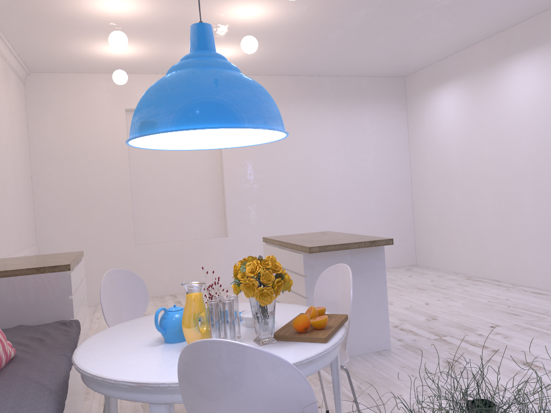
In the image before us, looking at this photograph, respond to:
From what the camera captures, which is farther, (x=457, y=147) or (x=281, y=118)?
(x=457, y=147)

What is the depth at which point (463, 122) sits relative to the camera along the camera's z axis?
6215 mm

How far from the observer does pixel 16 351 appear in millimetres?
2502

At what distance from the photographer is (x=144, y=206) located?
6377 millimetres

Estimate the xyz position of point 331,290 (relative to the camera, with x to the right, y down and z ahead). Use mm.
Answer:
(288, 435, 2463)

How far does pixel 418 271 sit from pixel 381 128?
7.27ft

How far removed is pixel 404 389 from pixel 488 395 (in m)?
0.46

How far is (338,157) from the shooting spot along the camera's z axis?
7073 millimetres

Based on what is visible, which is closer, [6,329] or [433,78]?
[6,329]

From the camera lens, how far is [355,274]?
3.50 meters

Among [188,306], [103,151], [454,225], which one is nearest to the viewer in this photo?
[188,306]

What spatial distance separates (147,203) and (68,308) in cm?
329

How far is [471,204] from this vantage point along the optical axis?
20.3ft

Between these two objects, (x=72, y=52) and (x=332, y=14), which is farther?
(x=72, y=52)

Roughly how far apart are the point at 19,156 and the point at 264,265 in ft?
14.8

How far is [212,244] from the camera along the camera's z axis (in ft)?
21.4

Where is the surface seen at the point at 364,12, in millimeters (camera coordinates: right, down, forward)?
(860, -1885, 4636)

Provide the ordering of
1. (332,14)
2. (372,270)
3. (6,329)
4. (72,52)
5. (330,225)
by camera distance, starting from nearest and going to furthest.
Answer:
1. (6,329)
2. (372,270)
3. (332,14)
4. (72,52)
5. (330,225)

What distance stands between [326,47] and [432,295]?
3.11 meters

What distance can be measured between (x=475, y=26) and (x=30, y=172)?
17.8ft

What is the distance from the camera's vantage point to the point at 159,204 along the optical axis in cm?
643

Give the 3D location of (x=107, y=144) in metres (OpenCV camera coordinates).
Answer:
(-2.15, -0.79, 6.11)

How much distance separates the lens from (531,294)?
498 cm
